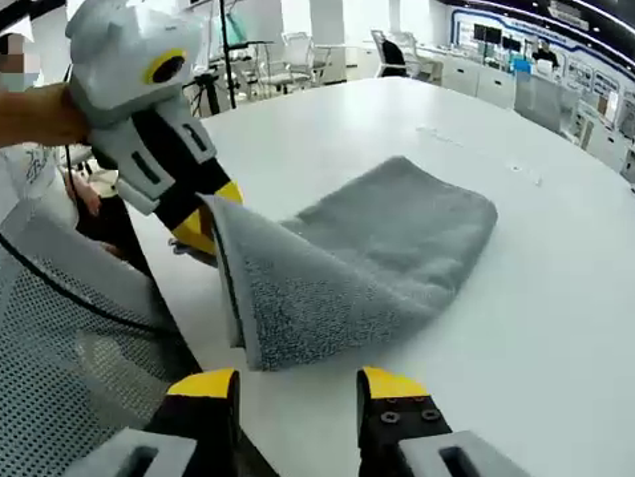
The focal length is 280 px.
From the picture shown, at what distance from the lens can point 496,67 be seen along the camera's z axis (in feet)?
12.79

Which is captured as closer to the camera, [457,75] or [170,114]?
[170,114]

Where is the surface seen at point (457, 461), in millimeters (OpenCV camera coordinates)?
(35, 52, 45)

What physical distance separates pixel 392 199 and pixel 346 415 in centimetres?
24.0

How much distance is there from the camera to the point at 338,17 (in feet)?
11.60

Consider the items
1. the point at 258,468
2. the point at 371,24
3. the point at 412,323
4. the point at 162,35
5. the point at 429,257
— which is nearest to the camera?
the point at 162,35

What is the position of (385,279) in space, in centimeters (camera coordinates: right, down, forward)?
(6.0, 3.5, 24.0)

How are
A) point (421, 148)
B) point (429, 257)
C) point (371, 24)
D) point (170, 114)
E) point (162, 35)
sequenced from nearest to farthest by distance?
point (162, 35) → point (170, 114) → point (429, 257) → point (421, 148) → point (371, 24)

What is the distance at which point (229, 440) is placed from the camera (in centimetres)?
6.5

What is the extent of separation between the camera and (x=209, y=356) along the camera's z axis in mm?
202

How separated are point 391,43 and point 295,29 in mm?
2325

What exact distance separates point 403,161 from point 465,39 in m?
7.01

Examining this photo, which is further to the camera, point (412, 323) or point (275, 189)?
point (275, 189)

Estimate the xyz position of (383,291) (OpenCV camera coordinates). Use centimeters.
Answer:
(4.8, 3.8, 19.7)

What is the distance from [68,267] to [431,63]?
333.4cm

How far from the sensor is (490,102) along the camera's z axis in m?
2.03

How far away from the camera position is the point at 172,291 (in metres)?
0.25

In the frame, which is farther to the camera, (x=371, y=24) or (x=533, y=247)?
(x=371, y=24)

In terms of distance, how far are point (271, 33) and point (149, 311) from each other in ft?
16.99

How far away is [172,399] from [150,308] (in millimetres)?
192

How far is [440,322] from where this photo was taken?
22.2cm

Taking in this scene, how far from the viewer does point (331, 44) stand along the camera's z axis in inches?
146.98

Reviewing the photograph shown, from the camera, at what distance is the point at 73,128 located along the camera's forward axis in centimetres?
12.5
